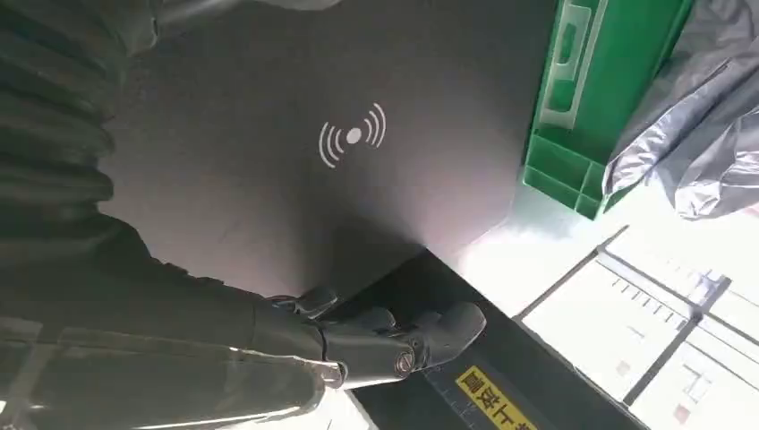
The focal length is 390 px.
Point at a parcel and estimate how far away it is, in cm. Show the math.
Location: (708, 135)
Endpoints: (680, 34), (680, 216)
Apparent size = 216 - 34 = 182 px
True size ~ 13.6 cm
Depth = focal length * true size / apparent size = 390 * 13.6 / 182 = 29.1 cm
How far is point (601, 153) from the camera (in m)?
0.37
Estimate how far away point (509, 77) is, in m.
0.32
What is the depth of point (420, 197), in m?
0.34
